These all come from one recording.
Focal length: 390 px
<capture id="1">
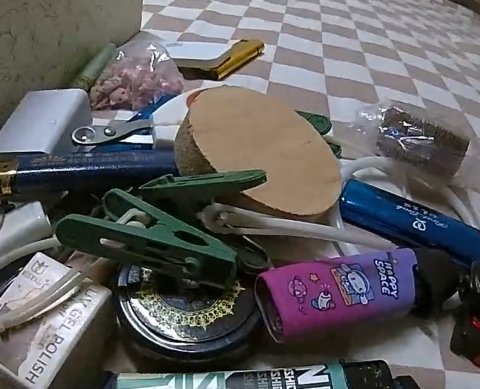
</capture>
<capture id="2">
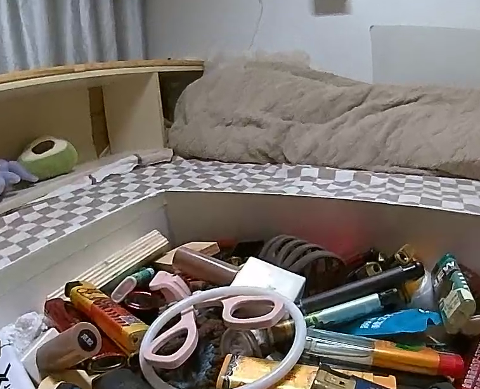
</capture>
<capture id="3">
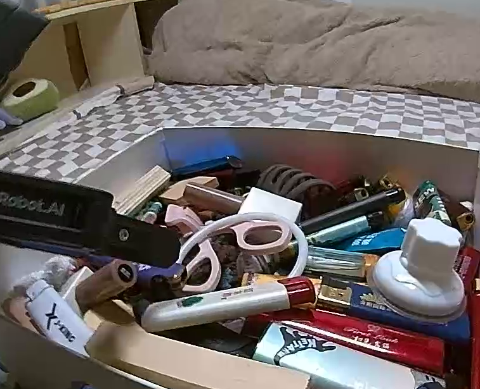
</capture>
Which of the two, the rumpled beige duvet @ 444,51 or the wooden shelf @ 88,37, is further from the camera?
The wooden shelf.
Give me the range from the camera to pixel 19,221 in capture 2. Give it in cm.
Approximately 68.5cm.
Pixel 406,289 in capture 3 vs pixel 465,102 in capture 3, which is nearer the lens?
Pixel 406,289 in capture 3.
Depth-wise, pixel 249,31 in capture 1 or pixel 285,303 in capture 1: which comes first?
Pixel 285,303 in capture 1.
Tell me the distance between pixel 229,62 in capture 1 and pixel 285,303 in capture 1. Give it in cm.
Approximately 20.1cm.
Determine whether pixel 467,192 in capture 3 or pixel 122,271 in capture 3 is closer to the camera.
Pixel 122,271 in capture 3.
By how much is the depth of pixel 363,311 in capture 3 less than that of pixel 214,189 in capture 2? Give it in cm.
65.2cm.
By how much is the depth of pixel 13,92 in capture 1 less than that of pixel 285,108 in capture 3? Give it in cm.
62.5cm.
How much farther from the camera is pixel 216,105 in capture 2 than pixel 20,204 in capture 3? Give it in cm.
100.0cm.
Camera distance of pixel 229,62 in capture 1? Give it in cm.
Approximately 25.8cm.
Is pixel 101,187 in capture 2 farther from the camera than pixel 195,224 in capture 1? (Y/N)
Y.
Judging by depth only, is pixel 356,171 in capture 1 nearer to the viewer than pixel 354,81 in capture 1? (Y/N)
Y.
